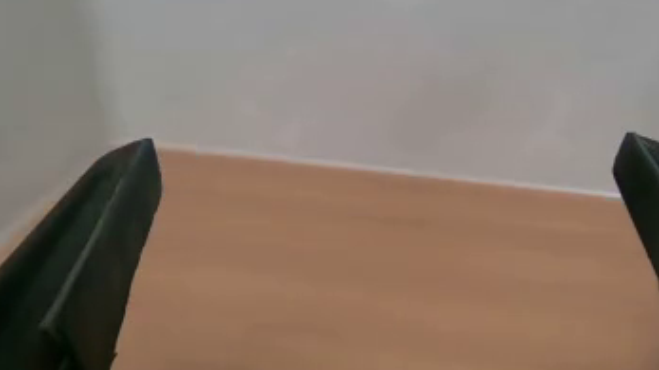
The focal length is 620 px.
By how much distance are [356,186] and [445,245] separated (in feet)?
0.577

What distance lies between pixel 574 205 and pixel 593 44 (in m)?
0.227

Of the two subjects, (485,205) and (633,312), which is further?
(485,205)

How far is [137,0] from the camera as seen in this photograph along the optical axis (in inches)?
34.54

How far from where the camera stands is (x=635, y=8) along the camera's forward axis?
729 millimetres

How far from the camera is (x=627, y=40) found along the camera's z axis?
2.465 feet

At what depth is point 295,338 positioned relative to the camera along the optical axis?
63.1 cm

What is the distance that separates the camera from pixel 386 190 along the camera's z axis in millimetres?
884

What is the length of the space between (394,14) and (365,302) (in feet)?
1.227

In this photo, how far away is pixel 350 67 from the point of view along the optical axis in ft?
2.817

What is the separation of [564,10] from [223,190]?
1.663ft

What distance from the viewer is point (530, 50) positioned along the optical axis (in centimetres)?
78.6

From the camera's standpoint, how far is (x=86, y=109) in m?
0.935

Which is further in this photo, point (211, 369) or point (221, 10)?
point (221, 10)

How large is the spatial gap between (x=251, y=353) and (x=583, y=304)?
370 mm

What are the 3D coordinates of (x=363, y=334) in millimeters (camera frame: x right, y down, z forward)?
(36, 154, 637)

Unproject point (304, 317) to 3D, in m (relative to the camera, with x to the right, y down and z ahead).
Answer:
(-0.025, 0.140, 0.658)

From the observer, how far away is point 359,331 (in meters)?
0.642

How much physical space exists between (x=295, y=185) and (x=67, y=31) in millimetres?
381

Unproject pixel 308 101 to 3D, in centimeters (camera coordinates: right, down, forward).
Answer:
(-2.9, -12.2, 90.3)
